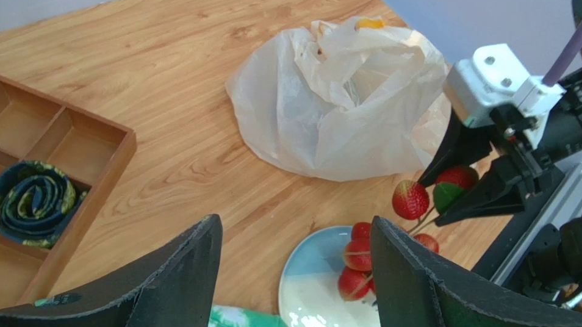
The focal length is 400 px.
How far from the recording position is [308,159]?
0.48 meters

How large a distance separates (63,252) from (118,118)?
0.21 metres

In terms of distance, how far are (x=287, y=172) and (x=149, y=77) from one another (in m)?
0.26

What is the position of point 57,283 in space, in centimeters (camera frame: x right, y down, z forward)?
(-26.0, 13.4, 43.7)

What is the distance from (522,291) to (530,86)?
48.3cm

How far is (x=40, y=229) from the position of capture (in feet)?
1.36

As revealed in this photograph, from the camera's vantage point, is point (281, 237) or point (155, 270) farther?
point (281, 237)

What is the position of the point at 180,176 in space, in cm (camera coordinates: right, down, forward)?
(-15.1, 1.7, 54.4)

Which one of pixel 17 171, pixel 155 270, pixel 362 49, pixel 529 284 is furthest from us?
pixel 529 284

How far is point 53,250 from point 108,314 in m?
0.42

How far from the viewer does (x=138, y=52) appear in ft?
2.06

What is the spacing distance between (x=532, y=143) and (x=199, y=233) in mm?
258

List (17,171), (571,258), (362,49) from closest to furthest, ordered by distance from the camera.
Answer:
(362,49) → (17,171) → (571,258)

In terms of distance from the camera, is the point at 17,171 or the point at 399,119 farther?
the point at 17,171

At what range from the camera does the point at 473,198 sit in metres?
0.33

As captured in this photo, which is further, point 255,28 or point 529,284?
point 255,28

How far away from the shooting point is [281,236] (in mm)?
540

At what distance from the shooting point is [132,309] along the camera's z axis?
0.07 metres

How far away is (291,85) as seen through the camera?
1.532 feet

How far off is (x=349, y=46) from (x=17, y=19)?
506 millimetres

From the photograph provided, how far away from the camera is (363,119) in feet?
1.29

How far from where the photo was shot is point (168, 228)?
50.3 cm

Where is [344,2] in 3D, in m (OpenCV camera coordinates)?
(0.114, -0.341, 0.846)
